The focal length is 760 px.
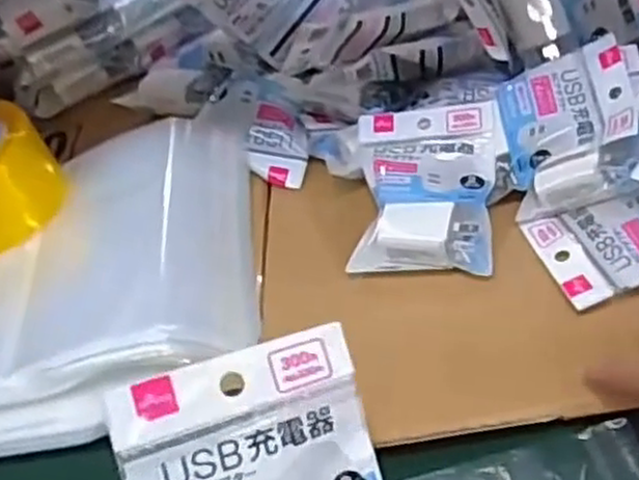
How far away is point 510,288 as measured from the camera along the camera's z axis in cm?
45.8

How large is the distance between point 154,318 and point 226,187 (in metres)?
0.134

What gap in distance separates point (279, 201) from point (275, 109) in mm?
77

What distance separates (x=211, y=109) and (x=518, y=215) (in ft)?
0.844

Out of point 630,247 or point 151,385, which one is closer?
point 151,385

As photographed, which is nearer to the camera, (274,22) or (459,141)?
(459,141)

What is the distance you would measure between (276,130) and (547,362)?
284 millimetres

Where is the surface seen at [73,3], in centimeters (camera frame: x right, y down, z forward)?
(-18.7, -18.3, 63.5)

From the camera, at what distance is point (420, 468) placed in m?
0.397

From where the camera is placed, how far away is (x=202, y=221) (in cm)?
52.8

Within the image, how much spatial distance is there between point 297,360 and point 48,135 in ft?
1.363

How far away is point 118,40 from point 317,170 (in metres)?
0.235

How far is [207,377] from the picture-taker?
30.8 cm

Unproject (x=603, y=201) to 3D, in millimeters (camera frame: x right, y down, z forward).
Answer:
(184, -25, 475)

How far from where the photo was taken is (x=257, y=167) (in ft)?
1.921

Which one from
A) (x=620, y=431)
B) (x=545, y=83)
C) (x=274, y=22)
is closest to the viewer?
(x=620, y=431)

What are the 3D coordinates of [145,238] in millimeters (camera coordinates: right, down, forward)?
(-107, -1, 506)

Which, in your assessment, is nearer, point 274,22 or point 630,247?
point 630,247

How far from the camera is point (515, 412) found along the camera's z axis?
1.303ft

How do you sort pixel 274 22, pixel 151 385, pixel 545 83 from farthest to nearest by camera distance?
pixel 274 22, pixel 545 83, pixel 151 385

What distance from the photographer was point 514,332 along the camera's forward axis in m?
0.433

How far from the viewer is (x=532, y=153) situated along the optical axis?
502mm

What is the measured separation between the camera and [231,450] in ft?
1.006
